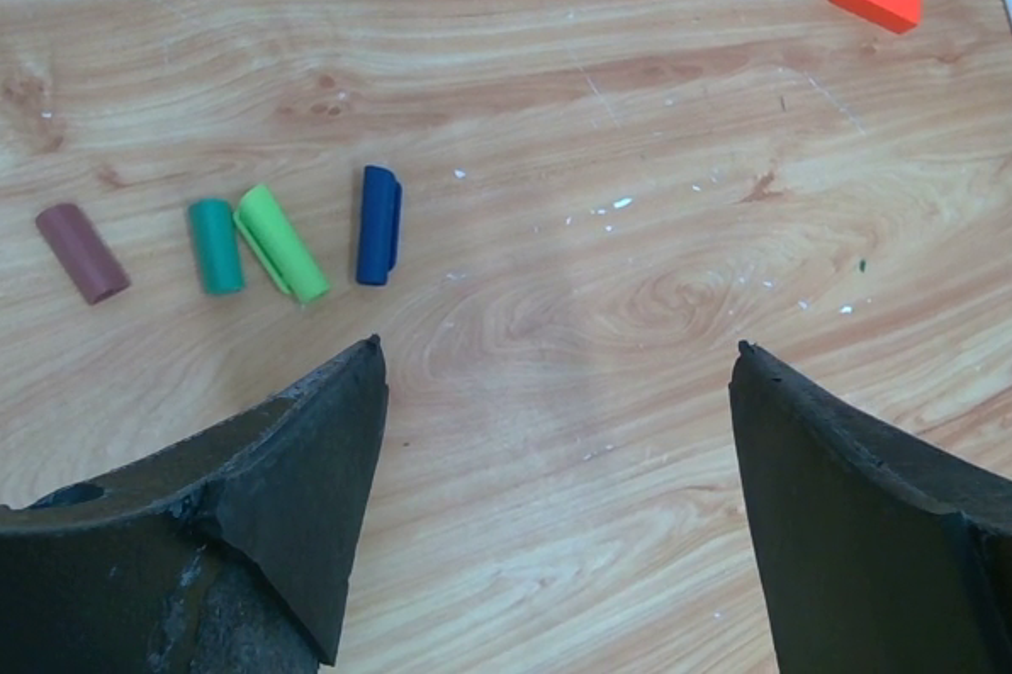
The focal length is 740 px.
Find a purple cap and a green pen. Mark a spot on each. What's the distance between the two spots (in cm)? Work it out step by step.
Purple cap: at (95, 274), depth ≈ 22.1 cm
Green pen: at (260, 219), depth ≈ 24.1 cm
Difference across the image ≈ 4.6 cm
Depth difference = 24.1 − 22.1 = 2.0 cm
Distance = √(difference across the image² + depth difference²) = √(4.6² + 2.0²) = 5.0 cm
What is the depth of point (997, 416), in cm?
37.9
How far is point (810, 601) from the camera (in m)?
0.102
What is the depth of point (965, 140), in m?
0.402
